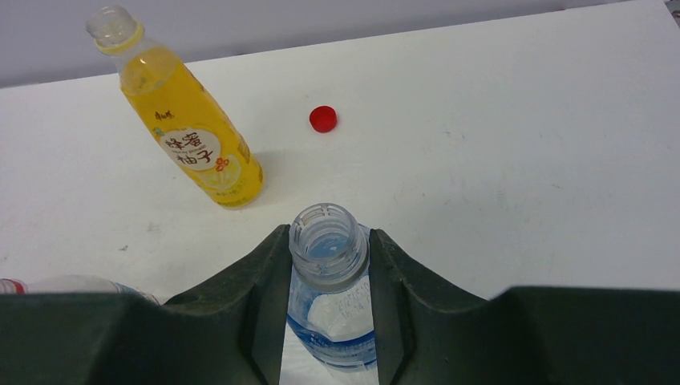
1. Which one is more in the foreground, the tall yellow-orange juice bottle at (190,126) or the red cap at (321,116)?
The tall yellow-orange juice bottle is nearer the lens.
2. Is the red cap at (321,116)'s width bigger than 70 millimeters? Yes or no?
no
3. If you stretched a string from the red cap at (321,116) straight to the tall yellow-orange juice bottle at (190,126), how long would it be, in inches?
My estimate is 6.9 inches.
